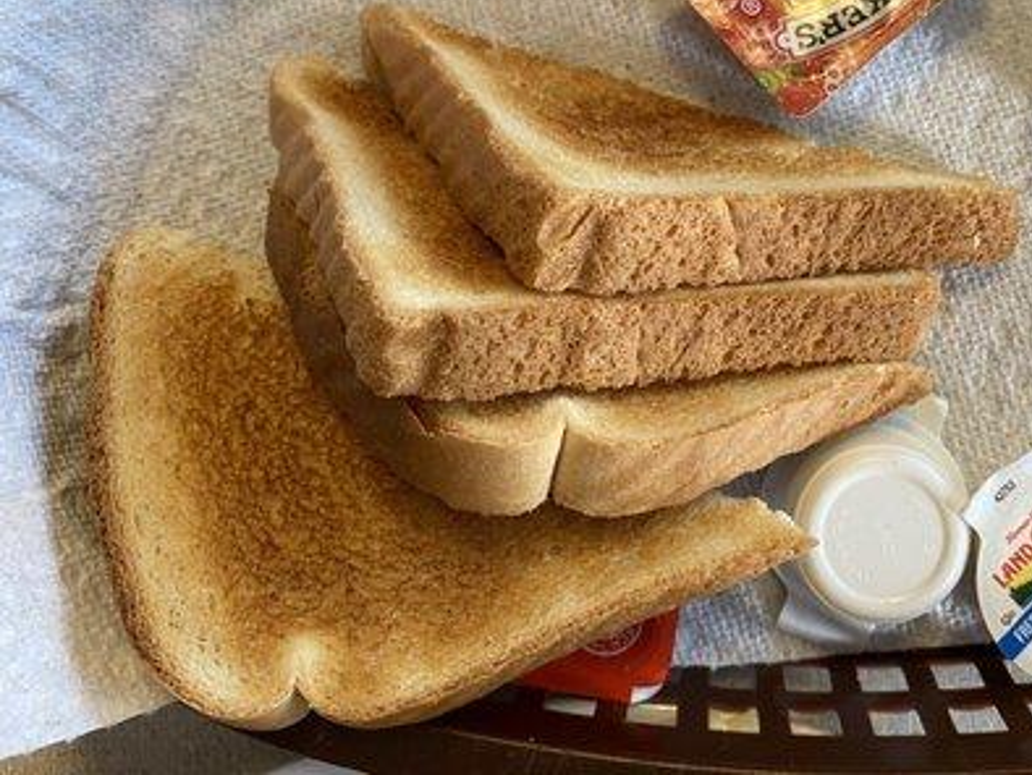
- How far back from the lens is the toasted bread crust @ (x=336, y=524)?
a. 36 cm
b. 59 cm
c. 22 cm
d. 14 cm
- a. 36 cm
